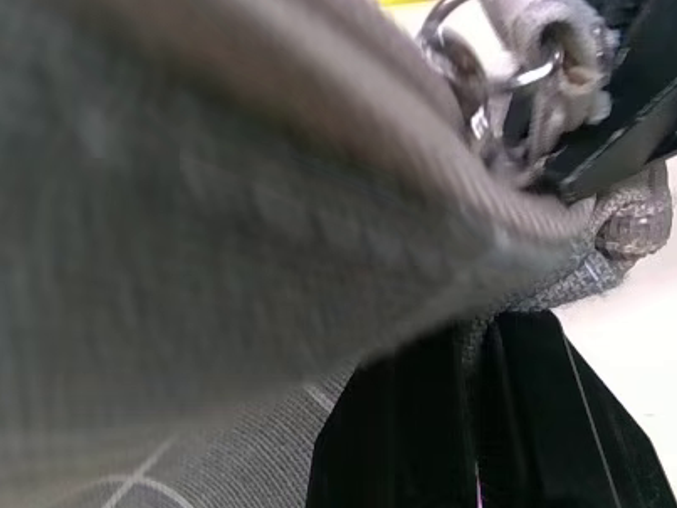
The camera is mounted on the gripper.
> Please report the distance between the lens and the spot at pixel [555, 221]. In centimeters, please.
Estimated at 7.0 centimeters.
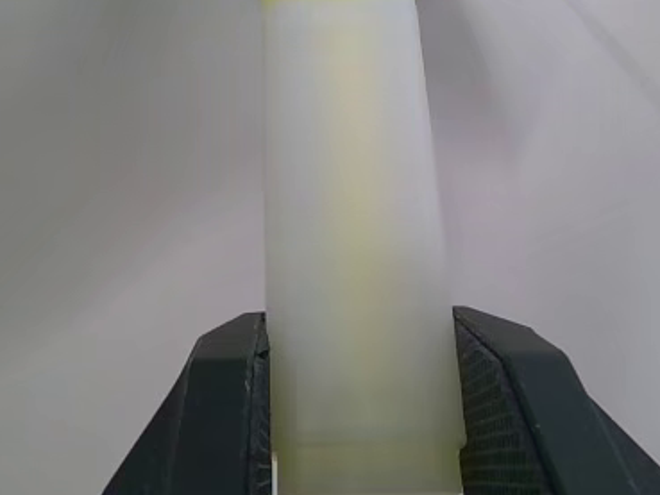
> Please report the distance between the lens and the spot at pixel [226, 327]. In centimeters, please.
Estimated at 9.0 centimeters.
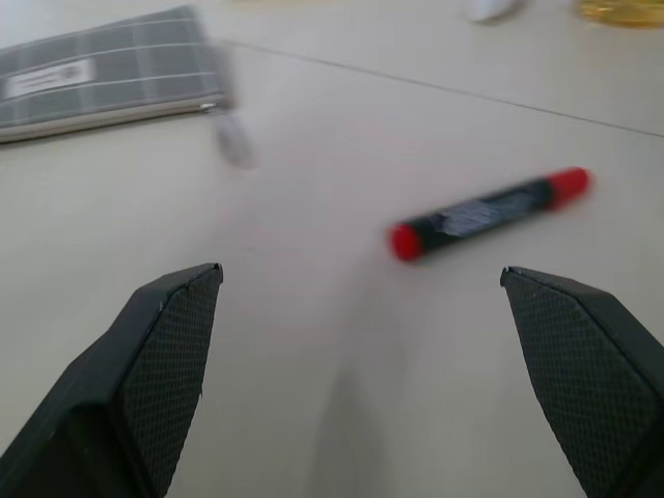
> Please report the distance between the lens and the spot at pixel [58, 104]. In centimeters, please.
Estimated at 25.5 centimeters.
